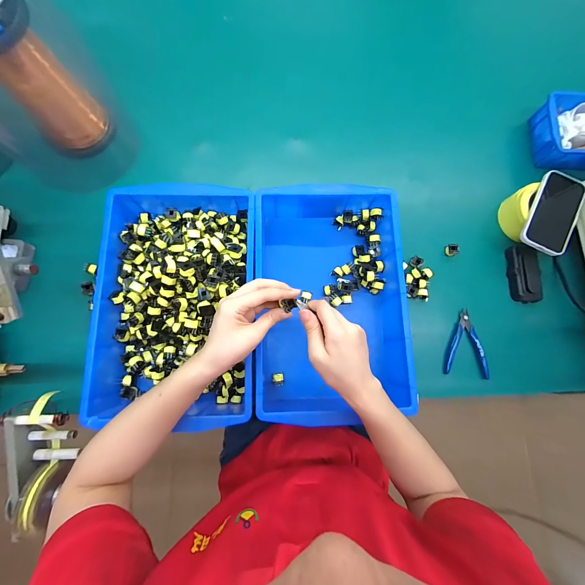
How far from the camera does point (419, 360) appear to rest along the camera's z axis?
0.531 meters

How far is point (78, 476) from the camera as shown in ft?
1.012

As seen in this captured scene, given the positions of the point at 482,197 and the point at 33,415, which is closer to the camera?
the point at 33,415

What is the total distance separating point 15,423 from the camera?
0.383 meters

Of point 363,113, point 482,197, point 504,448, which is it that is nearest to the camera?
point 482,197

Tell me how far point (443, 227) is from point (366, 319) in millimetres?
232

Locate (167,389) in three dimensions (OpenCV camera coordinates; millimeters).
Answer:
(-144, 111, 314)

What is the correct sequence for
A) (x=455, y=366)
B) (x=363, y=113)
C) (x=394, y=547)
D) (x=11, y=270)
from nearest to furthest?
(x=394, y=547)
(x=11, y=270)
(x=455, y=366)
(x=363, y=113)

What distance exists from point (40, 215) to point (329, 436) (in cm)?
69.6

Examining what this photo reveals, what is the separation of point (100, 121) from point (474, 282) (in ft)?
2.556

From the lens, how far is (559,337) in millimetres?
504

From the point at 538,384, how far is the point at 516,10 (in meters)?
0.956

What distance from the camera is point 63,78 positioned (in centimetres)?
44.9

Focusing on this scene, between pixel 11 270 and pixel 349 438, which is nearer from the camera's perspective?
pixel 11 270

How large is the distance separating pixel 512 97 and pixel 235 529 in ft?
3.290

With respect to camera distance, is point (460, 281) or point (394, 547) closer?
point (394, 547)

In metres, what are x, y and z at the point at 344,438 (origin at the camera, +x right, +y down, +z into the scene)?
(0.093, 0.264, 0.495)

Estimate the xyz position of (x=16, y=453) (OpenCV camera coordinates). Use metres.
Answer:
(-0.387, 0.225, 0.385)

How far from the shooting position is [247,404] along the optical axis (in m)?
0.387

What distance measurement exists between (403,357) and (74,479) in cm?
44.0

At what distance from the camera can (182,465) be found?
1.073m

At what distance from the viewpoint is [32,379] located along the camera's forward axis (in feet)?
1.596

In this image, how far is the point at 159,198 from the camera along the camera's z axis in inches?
18.46
